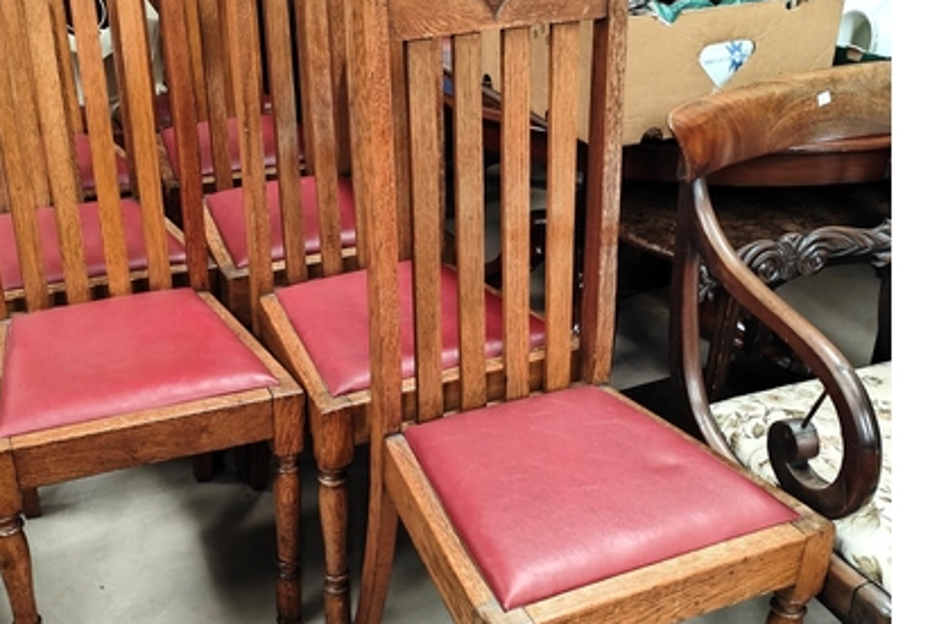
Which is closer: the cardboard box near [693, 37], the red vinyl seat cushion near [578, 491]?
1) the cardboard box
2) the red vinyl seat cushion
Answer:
2
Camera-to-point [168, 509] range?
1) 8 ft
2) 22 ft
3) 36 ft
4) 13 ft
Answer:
1
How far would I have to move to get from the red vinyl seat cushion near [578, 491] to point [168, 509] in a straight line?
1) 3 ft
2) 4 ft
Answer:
1
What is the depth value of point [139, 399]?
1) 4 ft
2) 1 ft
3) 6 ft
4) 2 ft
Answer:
3
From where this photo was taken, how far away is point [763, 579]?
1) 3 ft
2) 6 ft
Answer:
2
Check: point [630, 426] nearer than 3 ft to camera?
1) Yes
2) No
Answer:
2
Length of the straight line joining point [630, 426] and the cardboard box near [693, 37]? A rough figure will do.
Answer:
2 ft
